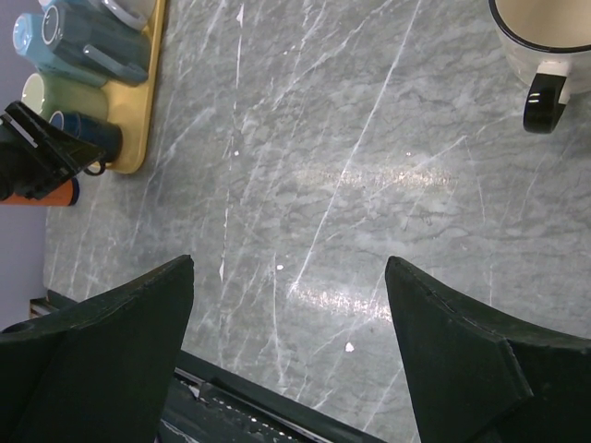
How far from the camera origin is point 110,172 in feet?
1.894

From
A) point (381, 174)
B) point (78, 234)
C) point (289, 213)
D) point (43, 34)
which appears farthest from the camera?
point (78, 234)

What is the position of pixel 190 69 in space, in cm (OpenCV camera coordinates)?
(-14.5, -19.5, 47.0)

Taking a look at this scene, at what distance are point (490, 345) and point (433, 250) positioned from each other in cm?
24.2

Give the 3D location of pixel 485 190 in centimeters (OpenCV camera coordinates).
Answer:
(13.9, -2.2, 27.4)

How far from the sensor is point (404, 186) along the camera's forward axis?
309 millimetres

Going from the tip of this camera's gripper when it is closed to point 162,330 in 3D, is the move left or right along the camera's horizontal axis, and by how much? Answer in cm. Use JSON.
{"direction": "left", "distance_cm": 3.9}

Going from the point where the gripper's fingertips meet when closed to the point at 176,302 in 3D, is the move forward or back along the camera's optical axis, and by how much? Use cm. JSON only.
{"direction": "back", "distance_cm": 2.2}

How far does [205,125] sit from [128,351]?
396 millimetres

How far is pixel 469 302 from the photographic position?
0.308ft

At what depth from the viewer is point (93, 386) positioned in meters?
0.079

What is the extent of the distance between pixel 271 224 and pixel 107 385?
308 mm

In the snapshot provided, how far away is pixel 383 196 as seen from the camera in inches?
12.58

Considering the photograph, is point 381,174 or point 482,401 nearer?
point 482,401

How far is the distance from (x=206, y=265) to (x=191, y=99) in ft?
0.704

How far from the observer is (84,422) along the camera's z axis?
0.077 meters

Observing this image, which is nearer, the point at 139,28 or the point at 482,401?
the point at 482,401

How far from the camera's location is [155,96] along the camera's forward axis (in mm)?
513

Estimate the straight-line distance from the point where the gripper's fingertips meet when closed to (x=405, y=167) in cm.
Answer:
19.6

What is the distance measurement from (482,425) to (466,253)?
0.752 ft

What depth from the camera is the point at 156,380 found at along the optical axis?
0.111 meters

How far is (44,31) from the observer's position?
1.501ft

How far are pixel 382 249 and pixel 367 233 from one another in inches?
0.79

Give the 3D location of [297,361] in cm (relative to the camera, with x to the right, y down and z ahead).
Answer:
(-0.5, 14.4, 36.8)

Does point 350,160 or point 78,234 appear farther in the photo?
point 78,234

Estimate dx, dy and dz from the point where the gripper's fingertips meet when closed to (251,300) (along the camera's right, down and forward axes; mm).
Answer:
(-51, 72, 255)

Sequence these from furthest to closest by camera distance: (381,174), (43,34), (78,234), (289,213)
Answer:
1. (78,234)
2. (43,34)
3. (289,213)
4. (381,174)
